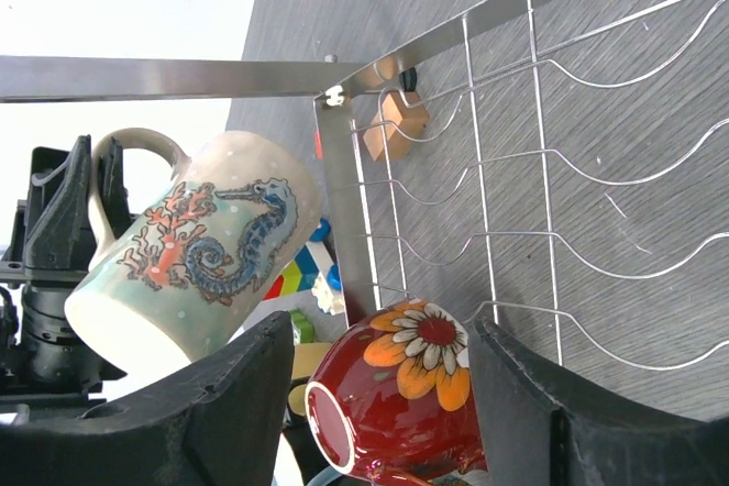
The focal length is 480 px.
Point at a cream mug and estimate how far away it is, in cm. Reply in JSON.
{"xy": [159, 305], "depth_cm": 21.8}
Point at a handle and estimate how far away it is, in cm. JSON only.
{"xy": [136, 137], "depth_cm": 26.4}
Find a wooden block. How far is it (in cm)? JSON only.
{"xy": [409, 116], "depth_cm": 33.5}
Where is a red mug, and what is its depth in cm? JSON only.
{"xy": [393, 422], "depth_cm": 25.3}
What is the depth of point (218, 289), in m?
0.235
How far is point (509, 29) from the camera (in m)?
0.273
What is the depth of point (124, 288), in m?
0.216
